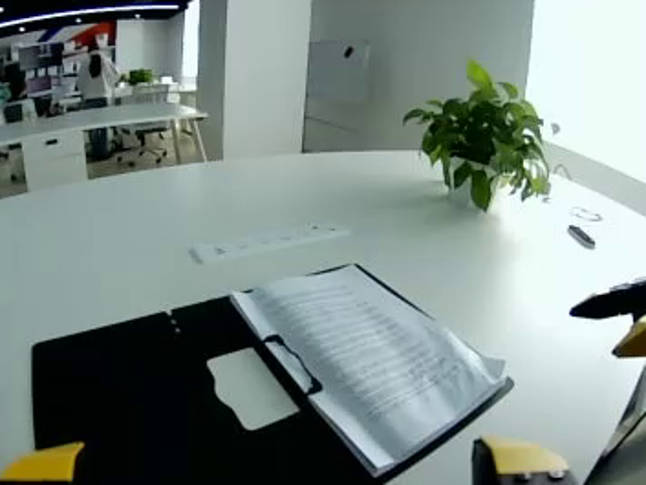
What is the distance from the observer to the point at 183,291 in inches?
19.90

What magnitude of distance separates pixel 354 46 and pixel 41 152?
266.3 cm

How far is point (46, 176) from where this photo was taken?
1.876 metres

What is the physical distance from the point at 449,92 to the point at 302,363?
2802mm

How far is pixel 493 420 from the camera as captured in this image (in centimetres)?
35.1

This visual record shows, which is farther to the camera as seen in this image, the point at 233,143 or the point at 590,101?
the point at 233,143

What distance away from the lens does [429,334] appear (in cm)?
46.2

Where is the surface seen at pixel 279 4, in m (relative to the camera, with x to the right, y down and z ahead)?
(-0.293, -1.891, 2.627)

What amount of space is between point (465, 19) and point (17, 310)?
121.77 inches

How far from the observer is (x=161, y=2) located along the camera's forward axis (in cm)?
573.8

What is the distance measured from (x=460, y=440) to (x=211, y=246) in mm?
489

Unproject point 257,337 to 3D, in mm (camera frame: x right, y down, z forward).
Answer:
(-76, 110, 435)

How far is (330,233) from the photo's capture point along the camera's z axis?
2.418 feet

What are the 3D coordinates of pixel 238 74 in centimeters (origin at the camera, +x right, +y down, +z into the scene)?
(-61.2, -130.1, 271.2)

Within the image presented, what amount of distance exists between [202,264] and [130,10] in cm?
743.2

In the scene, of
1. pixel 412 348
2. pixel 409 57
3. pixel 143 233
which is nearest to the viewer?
pixel 412 348

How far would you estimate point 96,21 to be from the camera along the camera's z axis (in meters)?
5.382

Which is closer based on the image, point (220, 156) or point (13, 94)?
point (220, 156)

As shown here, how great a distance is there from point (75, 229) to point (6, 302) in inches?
10.25

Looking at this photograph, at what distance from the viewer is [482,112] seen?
2.897 ft

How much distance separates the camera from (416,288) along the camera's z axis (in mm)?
584

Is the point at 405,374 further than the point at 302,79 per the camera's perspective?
No

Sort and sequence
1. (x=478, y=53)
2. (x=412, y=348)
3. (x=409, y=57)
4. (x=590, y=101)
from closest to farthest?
1. (x=412, y=348)
2. (x=590, y=101)
3. (x=478, y=53)
4. (x=409, y=57)
